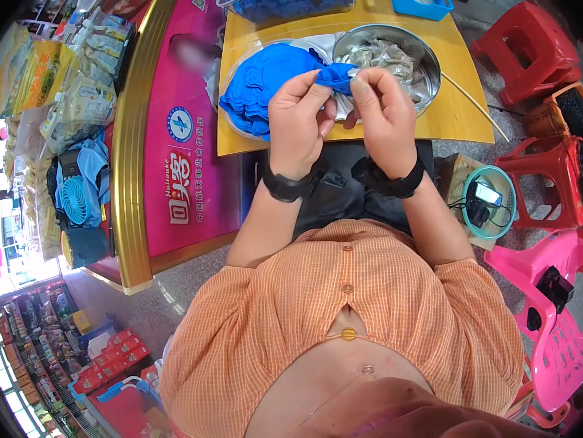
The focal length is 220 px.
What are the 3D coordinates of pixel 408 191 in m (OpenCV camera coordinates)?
(0.143, -0.034, 0.247)

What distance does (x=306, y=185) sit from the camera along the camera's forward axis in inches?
10.92

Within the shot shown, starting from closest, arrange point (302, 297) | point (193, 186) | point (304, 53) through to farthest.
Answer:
point (302, 297) → point (304, 53) → point (193, 186)

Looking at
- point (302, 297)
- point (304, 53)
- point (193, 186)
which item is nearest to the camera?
point (302, 297)

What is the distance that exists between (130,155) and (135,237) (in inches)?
5.80

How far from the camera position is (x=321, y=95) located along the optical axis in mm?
214

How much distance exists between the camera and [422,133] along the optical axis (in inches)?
13.29

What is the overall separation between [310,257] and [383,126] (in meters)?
0.185

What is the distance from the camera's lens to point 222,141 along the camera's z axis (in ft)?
1.496

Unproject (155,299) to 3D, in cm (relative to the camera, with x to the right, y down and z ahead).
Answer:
(-89.6, 52.0, 120.6)

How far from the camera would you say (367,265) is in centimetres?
25.5

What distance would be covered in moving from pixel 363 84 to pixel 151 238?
441 millimetres

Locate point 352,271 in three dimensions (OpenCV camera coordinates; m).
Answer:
(0.072, 0.062, 0.251)

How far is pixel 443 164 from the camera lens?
2.299 feet

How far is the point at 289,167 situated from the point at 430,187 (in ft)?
0.597

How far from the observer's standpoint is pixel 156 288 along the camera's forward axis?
1.199 m

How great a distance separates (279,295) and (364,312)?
96mm

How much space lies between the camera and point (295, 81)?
0.221 metres

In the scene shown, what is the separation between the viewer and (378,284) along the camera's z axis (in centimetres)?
23.2

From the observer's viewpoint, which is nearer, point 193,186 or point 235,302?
point 235,302

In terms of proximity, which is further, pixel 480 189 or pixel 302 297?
pixel 480 189

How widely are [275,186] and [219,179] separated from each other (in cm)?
40.7
